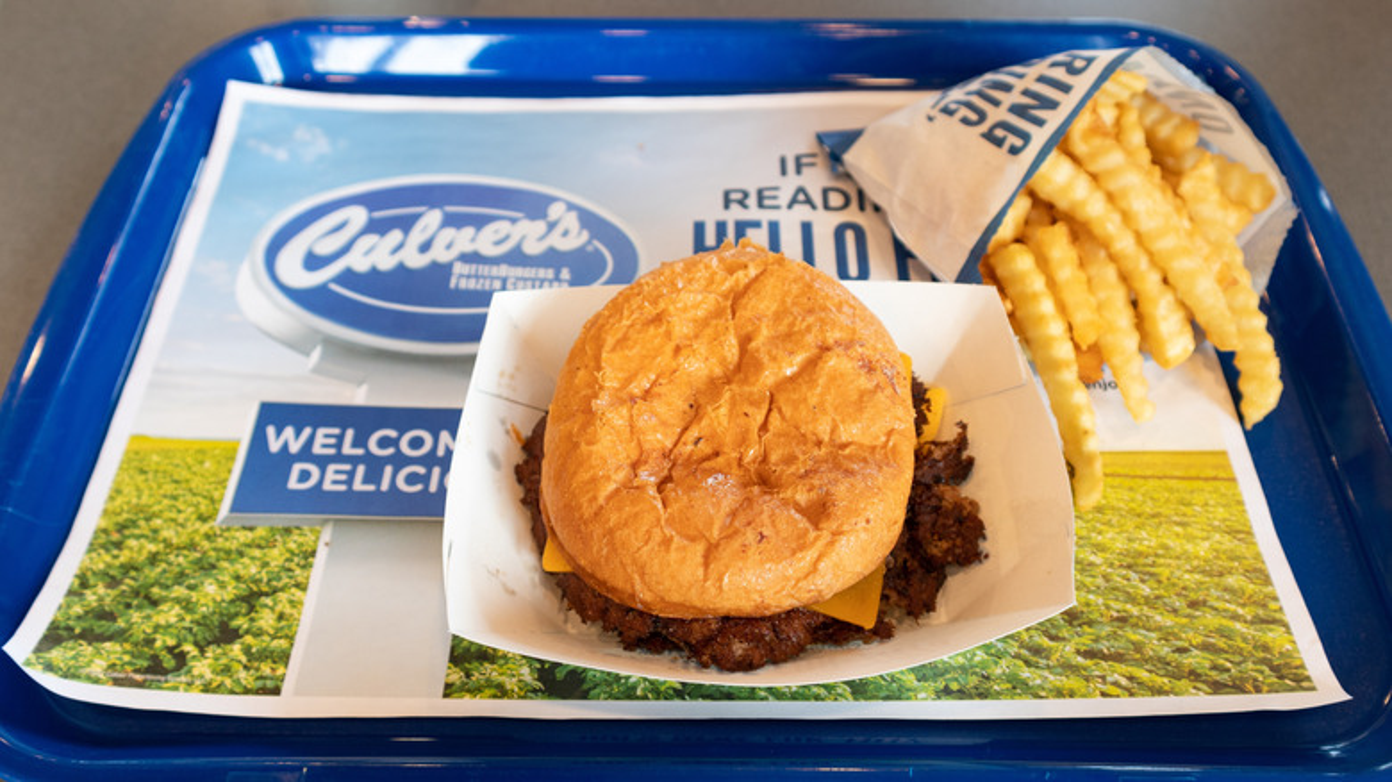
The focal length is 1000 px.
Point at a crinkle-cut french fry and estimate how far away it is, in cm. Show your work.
Position in the image: (1055, 365)
Endpoints: (1012, 243), (1098, 500)
Size in the image = sqrt((1098 - 1012)**2 + (500 - 243)**2) = 271 px
Real size ~ 8.3 cm
Distance = focal length * real size / size in the image = 1000 * 8.3 / 271 = 30.6 cm
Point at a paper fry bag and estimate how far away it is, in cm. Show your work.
Position in the image: (1012, 138)
Endpoints: (834, 159), (1251, 134)
Size in the image = sqrt((1251 - 834)**2 + (159 - 134)**2) = 418 px
Real size ~ 14.9 cm
Distance = focal length * real size / size in the image = 1000 * 14.9 / 418 = 35.6 cm
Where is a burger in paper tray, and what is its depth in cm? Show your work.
Position in the image: (755, 477)
Endpoints: (455, 477), (1066, 477)
Size in the image = 1066 - 455 = 611 px
Real size ~ 15.9 cm
Distance = focal length * real size / size in the image = 1000 * 15.9 / 611 = 26.0 cm
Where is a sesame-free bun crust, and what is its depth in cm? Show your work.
Position in the image: (730, 440)
Endpoints: (573, 561), (880, 325)
Size in the image = sqrt((880 - 573)**2 + (561 - 325)**2) = 387 px
Real size ~ 9.7 cm
Distance = focal length * real size / size in the image = 1000 * 9.7 / 387 = 25.1 cm
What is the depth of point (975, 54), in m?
0.42
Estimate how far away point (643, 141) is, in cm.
41.3
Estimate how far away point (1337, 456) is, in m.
0.33
